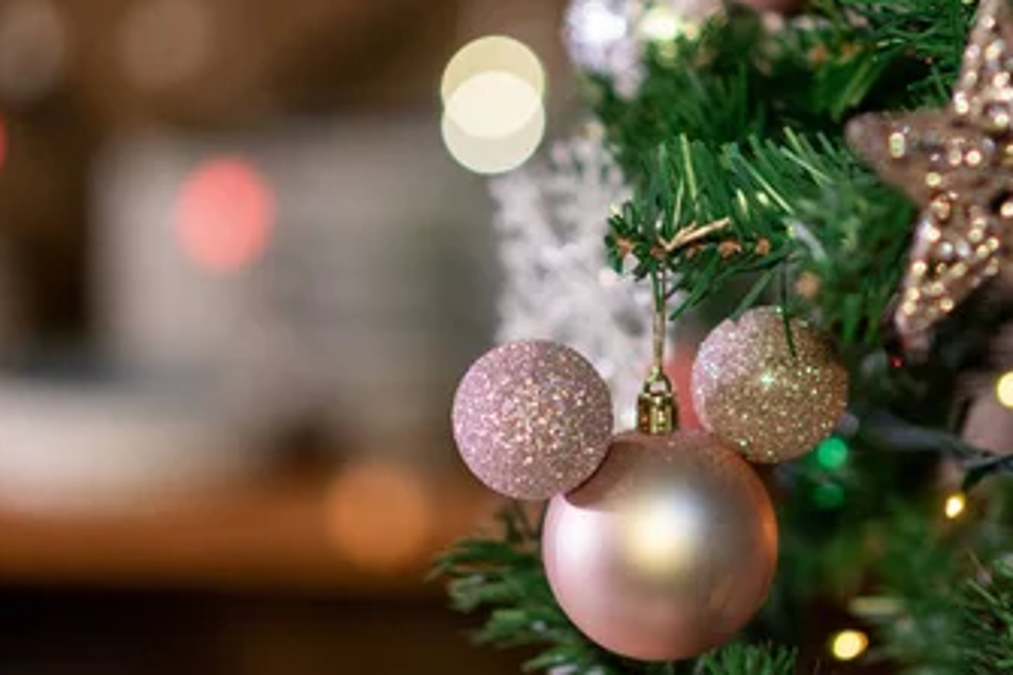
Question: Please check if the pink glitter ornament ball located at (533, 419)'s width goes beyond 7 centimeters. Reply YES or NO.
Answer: NO

